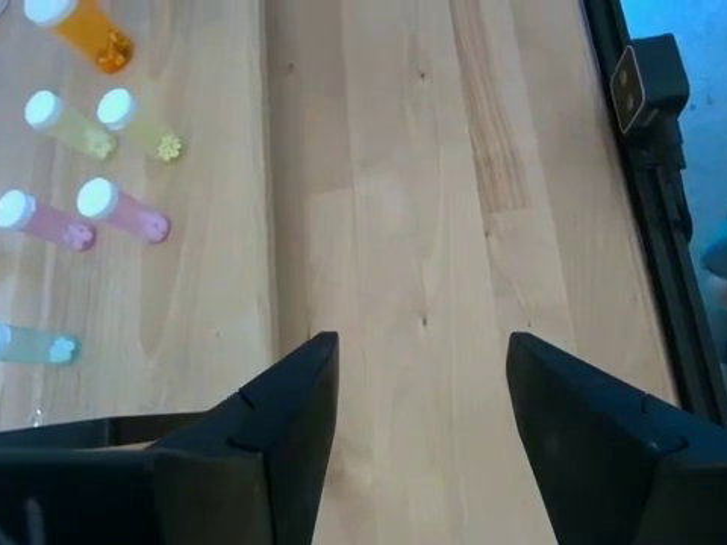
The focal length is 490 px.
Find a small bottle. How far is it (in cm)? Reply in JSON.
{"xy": [55, 118], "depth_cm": 34.5}
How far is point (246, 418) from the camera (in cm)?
6.7
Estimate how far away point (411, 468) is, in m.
0.319
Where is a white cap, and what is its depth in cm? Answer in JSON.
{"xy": [97, 197], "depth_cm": 31.0}
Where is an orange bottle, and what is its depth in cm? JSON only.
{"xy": [78, 24], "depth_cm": 37.6}
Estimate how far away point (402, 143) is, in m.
0.383
